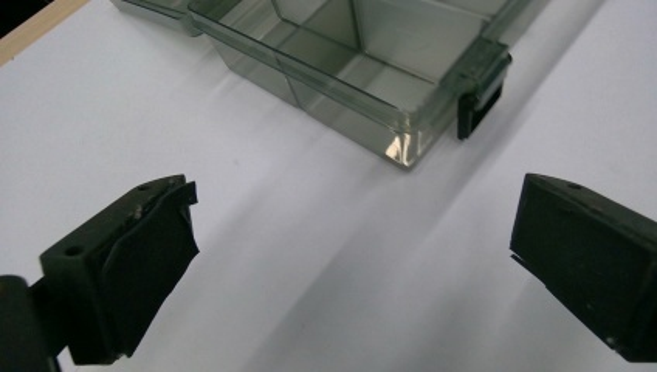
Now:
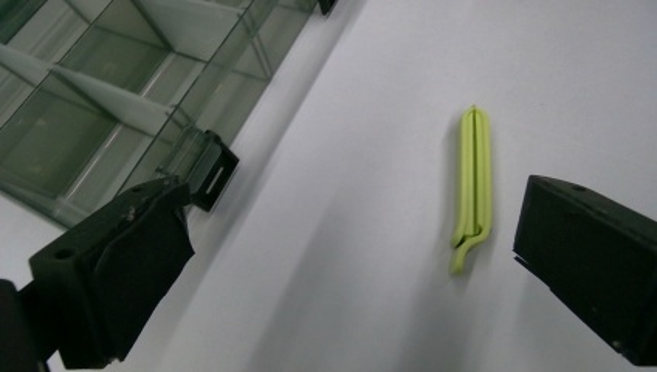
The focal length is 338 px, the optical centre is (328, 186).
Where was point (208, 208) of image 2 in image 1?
[468, 132]
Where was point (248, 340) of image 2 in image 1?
[508, 271]
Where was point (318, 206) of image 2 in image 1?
[590, 155]
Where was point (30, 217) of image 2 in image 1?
[270, 121]
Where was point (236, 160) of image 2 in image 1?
[500, 94]
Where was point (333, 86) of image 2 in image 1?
[604, 42]
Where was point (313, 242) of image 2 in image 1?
hidden
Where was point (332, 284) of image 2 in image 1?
hidden
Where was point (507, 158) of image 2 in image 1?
out of view
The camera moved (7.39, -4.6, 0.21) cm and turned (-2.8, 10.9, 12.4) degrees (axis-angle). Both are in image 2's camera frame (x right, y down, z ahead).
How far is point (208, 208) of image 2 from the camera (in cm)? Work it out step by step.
Match in image 1: (468, 132)
Lens distortion: small
Corrected for the turn = (468, 132) rotated by (2.8, -10.9, -12.4) degrees = (383, 97)
Shift in x = 383 − 208 = 175 px
Pixels from centre = 383 − 328 = 55 px
Depth = (focal length × move right − pixels from centre × move ahead) ÷ shift = (338 × 7.39 − 55 × 0.21) ÷ 175 = (2497.82 − 11.55) ÷ 175 = 2486.27 ÷ 175 = 14.2 cm
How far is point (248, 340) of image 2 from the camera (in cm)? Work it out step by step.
Match in image 1: (508, 271)
Lens distortion: small
Corrected for the turn = (508, 271) rotated by (2.8, -10.9, -12.4) degrees = (442, 217)
Shift in x = 442 − 248 = 194 px
Pixels from centre = 442 − 328 = 114 px
Depth = (focal length × move right − pixels from centre × move ahead) ÷ shift = (338 × 7.39 − 114 × 0.21) ÷ 194 = (2497.82 − 23.94) ÷ 194 = 2473.88 ÷ 194 = 12.8 cm
